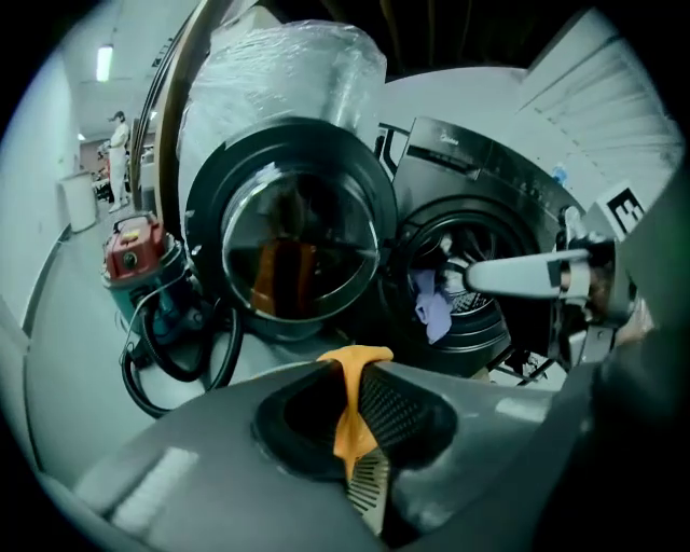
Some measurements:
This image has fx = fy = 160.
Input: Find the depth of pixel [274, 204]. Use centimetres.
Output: 21.5 centimetres
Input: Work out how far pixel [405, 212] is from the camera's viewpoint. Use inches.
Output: 16.1 inches
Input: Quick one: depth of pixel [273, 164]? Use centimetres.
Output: 21.8 centimetres
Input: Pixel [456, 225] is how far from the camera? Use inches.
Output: 14.6 inches
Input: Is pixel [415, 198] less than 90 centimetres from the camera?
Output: Yes
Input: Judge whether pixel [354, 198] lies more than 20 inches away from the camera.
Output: No
